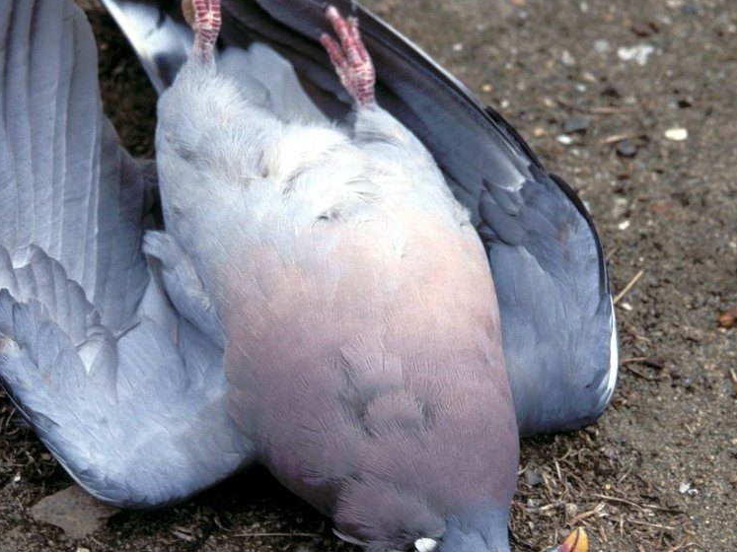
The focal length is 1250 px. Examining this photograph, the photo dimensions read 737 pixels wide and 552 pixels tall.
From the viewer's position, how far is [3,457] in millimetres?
3495

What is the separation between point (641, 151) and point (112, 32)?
6.29ft

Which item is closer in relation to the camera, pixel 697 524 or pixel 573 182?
pixel 697 524

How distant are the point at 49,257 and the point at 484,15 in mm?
2101

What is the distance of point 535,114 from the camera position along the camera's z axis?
4.48 meters

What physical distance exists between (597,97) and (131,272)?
191 cm

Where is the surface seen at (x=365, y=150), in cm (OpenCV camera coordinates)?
(-1, -37, 365)

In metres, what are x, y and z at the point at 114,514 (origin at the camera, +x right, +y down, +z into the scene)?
(-0.69, 0.65, 3.40)

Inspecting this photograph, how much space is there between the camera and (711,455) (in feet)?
12.0

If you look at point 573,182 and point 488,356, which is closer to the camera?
point 488,356

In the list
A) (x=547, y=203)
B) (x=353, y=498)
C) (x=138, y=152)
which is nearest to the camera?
(x=353, y=498)

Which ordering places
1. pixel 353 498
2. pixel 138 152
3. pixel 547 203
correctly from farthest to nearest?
pixel 138 152 > pixel 547 203 > pixel 353 498

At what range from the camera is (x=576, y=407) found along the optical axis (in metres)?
3.44

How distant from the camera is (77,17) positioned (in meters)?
3.64

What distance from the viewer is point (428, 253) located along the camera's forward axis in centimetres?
331

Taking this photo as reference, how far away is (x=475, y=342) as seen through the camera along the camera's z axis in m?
3.19

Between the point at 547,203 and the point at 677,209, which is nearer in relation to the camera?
the point at 547,203

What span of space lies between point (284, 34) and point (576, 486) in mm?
1653

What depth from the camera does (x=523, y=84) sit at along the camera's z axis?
4.55 metres

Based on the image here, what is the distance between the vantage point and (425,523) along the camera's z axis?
2992 millimetres

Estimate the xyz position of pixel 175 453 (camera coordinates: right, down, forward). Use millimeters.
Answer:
(-498, 458, 3203)

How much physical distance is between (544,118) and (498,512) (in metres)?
1.85

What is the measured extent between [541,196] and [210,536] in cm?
133
